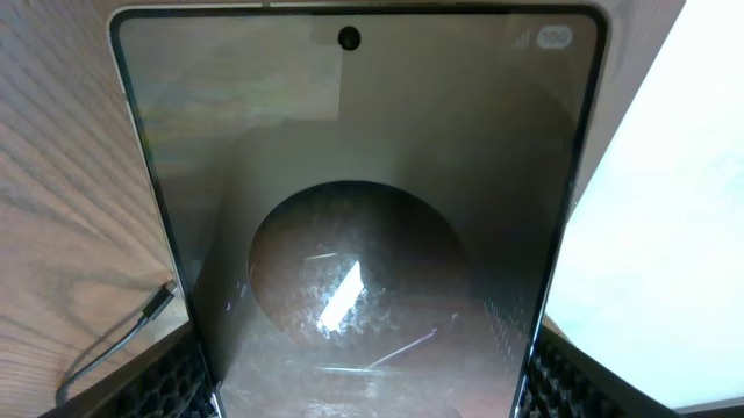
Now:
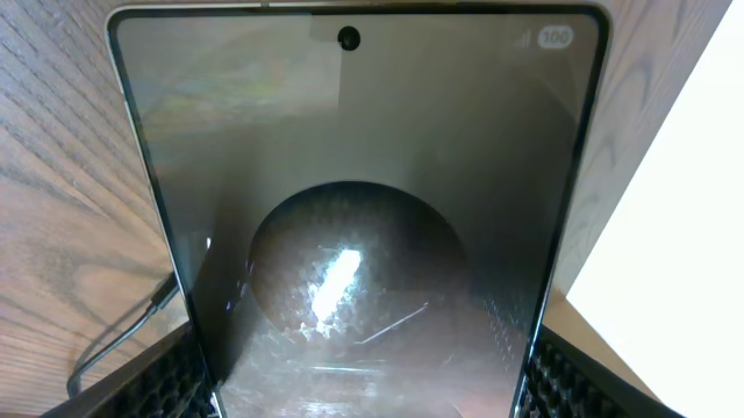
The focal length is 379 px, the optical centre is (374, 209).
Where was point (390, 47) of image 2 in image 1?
moved
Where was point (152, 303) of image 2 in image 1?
[144, 315]
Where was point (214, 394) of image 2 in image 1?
moved
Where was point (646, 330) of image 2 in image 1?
[601, 322]
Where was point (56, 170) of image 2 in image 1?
[62, 199]
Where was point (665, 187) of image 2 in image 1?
[615, 193]
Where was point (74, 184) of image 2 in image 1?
[78, 210]
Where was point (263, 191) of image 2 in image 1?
moved
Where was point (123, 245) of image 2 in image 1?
[119, 263]
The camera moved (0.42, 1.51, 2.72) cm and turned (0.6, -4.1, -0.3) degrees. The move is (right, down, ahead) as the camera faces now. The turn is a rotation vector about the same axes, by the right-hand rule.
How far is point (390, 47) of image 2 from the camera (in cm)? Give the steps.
Same point in image 1: it moved, so can't triangulate
Depth by eye: about 6.5 cm
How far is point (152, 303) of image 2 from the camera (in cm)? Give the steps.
Same point in image 1: (144, 315)
Lens distortion: small
With the camera's turn undone = (144, 315) rotated by (-0.6, 4.1, 0.3) degrees = (178, 314)
Parallax in x = 178 - 152 = 26 px
Pixels from centre = 178 - 374 = -196 px
Depth = (focal length * move right - pixels from centre * move ahead) / parallax = (379 * 0.42 - (-196) * 2.72) / 26 = (159.18 - (-533.12)) / 26 = 692.3 / 26 = 26.6 cm
